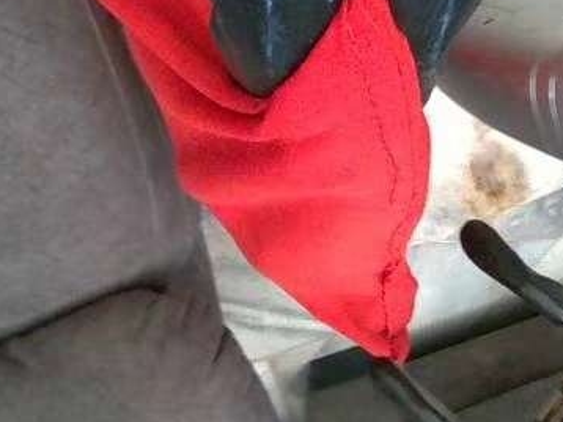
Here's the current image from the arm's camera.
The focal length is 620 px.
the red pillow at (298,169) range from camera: 0.088 m
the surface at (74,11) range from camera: 0.383 m
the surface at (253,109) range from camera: 0.083 m
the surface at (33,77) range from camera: 0.374 m
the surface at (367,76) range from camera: 0.069 m
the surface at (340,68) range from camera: 0.068 m
